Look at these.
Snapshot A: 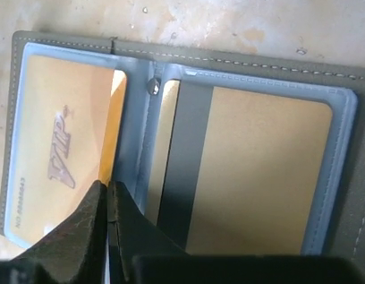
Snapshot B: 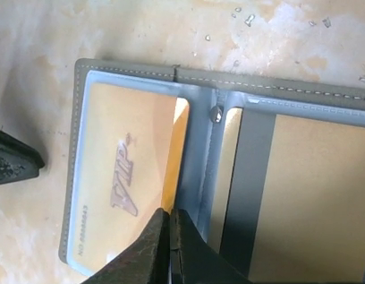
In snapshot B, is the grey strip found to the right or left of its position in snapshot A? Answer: right
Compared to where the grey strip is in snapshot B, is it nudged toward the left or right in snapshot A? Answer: left
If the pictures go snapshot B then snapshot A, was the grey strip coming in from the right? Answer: yes
